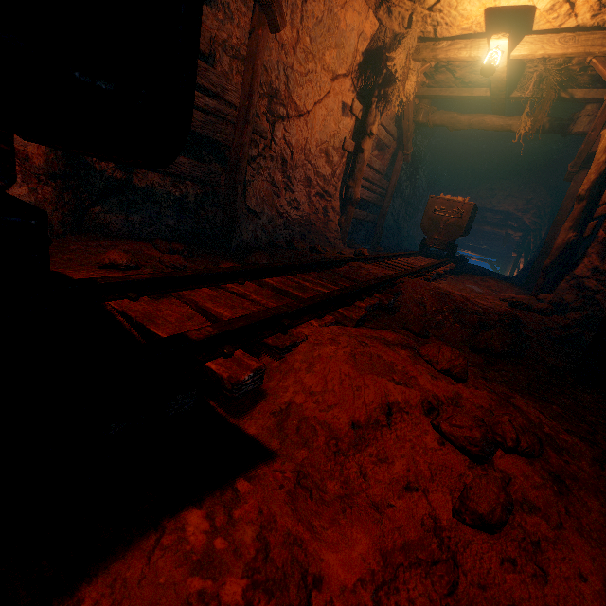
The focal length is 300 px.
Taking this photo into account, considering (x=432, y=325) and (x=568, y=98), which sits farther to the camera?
(x=568, y=98)

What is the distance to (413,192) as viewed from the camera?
40.0ft

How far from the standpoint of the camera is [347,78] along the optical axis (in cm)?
619

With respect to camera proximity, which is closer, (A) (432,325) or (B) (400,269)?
(A) (432,325)

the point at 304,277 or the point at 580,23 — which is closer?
the point at 304,277

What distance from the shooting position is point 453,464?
116 cm

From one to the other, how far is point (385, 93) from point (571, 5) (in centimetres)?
290

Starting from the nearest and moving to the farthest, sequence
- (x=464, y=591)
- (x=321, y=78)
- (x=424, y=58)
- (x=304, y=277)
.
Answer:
1. (x=464, y=591)
2. (x=304, y=277)
3. (x=321, y=78)
4. (x=424, y=58)

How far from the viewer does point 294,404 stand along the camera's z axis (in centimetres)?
128

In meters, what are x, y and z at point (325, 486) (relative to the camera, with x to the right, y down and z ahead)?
(0.07, 0.61, 1.01)

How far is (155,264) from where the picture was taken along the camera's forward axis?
2648 millimetres

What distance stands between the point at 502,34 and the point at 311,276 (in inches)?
220

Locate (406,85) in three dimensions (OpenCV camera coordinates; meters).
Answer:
(2.11, -4.43, 6.17)

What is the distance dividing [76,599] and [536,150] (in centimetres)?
1494

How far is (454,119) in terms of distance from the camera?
8031 mm

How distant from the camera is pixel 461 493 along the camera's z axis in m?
1.01

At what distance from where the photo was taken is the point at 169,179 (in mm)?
4023

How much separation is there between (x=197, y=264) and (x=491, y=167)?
1348cm

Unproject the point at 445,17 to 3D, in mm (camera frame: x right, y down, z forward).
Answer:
(2563, -5134, 5449)

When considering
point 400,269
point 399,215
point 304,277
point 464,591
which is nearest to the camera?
point 464,591

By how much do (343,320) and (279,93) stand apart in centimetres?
440

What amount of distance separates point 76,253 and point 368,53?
6.69 m

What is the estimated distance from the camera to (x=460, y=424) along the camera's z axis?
1196mm
